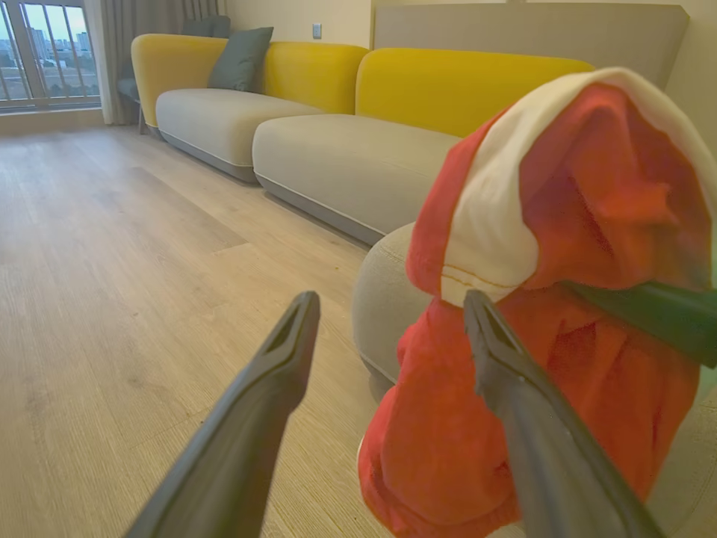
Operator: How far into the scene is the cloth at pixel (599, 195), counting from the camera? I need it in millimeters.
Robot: Estimated at 129 millimeters.
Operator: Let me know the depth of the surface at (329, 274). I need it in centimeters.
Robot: That's 119 centimeters.
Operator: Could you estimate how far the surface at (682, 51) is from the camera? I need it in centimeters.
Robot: Its depth is about 116 centimeters.
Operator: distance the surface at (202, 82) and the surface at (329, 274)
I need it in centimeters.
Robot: 221 centimeters
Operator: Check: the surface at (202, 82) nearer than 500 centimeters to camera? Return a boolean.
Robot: True
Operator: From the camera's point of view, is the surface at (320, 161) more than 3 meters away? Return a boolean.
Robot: False
